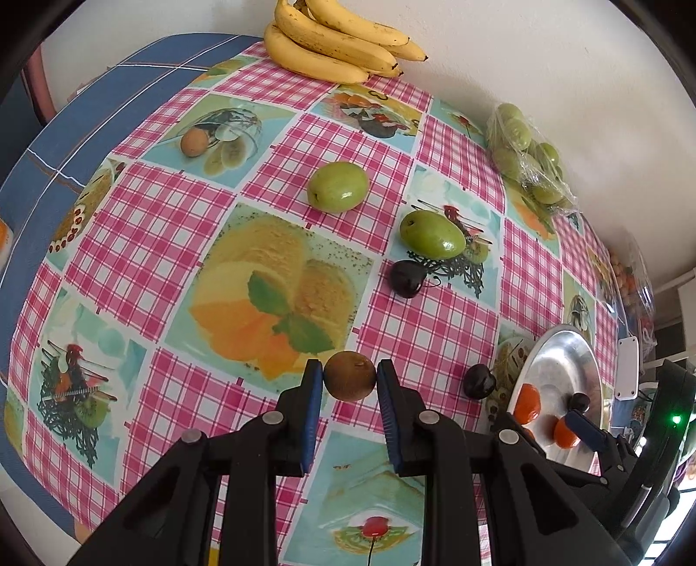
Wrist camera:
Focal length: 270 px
1. Which is at less depth: the small brown round fruit near (349, 382) or the point at (195, 267)?
the small brown round fruit near (349, 382)
2. Give me the range from the camera to the point at (479, 358).
about 203 mm
3. Quick one: depth of the point at (452, 327)?
about 202 mm
4. How far apart are the point at (195, 267) and the point at (296, 465) in real space, point to point?
about 149 mm
5. Tell me which of the point at (434, 388) and the point at (296, 465) is more distant from the lens.
the point at (434, 388)
6. what is distance of the point at (492, 410) to the camera
about 193 mm
7. Straight-line distance, the small brown round fruit near (349, 382) to the point at (479, 358)?
about 141 mm
